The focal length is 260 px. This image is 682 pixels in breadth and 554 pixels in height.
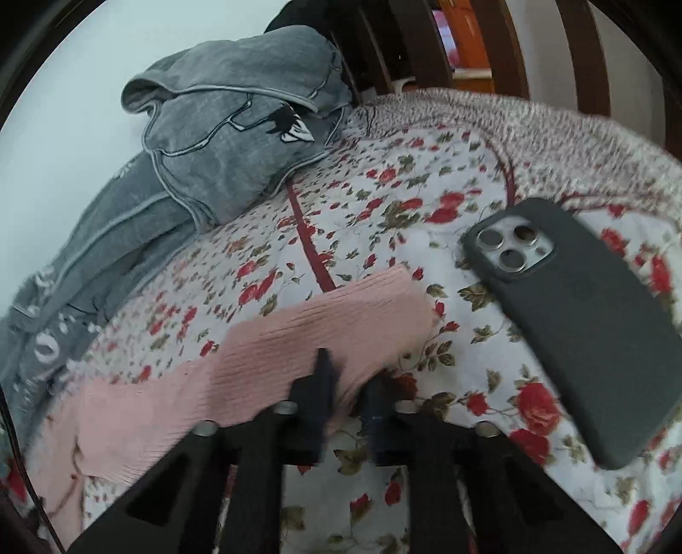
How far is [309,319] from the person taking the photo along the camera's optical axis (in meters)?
0.132

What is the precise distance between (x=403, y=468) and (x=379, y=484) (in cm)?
1.0

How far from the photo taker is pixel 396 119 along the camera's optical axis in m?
0.338

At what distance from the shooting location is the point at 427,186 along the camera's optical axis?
198 millimetres

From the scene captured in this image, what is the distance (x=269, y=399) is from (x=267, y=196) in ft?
1.019

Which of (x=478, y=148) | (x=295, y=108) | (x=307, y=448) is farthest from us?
(x=295, y=108)

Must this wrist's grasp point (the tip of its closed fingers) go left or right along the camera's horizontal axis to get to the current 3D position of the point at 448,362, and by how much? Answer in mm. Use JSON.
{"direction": "right", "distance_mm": 40}

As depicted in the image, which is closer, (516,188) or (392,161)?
(516,188)

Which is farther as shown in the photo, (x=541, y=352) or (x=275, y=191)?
(x=275, y=191)

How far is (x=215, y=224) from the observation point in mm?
352

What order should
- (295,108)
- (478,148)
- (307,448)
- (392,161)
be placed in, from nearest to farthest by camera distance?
(307,448) < (478,148) < (392,161) < (295,108)

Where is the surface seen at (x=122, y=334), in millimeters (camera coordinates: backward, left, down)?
(-269, 315, 62)

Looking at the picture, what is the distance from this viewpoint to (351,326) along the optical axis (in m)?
0.122

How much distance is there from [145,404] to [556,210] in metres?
0.309

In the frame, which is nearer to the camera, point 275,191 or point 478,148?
point 478,148

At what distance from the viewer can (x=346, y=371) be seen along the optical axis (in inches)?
4.05

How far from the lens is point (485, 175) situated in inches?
6.71

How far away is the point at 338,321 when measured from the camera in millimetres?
126

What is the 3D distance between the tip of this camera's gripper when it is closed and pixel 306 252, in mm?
103

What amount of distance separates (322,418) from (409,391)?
0.038 m

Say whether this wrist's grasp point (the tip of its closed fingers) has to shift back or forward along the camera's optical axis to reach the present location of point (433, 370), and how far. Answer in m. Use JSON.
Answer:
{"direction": "back", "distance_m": 0.031}

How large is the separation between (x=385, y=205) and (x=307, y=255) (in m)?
0.076

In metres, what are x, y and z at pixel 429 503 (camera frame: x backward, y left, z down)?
(-0.042, -0.018, 0.047)

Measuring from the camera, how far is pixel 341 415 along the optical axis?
0.316 ft

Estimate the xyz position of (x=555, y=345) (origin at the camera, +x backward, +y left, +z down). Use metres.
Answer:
(-0.079, -0.084, 0.022)

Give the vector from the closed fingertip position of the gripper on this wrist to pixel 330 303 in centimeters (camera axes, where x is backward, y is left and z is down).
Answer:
(-0.5, 0.9, -3.0)

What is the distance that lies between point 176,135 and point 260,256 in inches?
10.01
